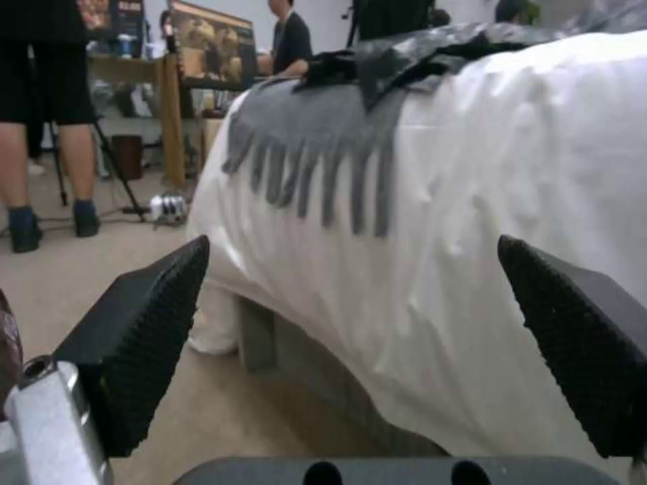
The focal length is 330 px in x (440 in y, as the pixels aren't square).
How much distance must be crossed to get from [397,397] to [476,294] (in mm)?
168

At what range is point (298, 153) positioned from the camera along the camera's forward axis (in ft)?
1.827

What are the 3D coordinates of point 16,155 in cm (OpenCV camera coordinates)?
(-134.4, -26.8, 144.9)

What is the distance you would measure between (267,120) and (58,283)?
3.806 ft

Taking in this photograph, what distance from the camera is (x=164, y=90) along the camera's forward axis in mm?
2390

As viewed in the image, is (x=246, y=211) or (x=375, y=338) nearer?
(x=375, y=338)

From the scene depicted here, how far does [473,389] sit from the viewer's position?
34.3 cm

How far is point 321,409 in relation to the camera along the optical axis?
0.784m

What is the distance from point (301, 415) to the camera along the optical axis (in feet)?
2.524

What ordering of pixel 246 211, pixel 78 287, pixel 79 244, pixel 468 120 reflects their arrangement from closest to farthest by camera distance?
pixel 468 120 < pixel 246 211 < pixel 78 287 < pixel 79 244

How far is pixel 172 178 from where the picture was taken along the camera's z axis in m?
2.583

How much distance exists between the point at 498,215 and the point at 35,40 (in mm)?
1831

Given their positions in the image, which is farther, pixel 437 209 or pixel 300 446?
pixel 300 446

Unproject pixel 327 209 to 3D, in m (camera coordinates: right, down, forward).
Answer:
(0.006, -0.032, 0.499)

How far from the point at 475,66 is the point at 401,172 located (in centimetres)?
11.6

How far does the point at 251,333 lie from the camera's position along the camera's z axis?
87.4cm

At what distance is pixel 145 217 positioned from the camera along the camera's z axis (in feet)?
6.419

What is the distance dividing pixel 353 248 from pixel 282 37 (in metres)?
2.187

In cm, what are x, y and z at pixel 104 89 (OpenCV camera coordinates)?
(-187.4, -94.8, 282.9)

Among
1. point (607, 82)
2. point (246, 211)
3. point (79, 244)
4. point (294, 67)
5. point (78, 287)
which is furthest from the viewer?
point (294, 67)

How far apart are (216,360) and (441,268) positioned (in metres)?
0.750

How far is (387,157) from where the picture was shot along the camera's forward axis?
42.0 centimetres

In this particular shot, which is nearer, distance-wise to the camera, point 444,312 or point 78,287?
point 444,312
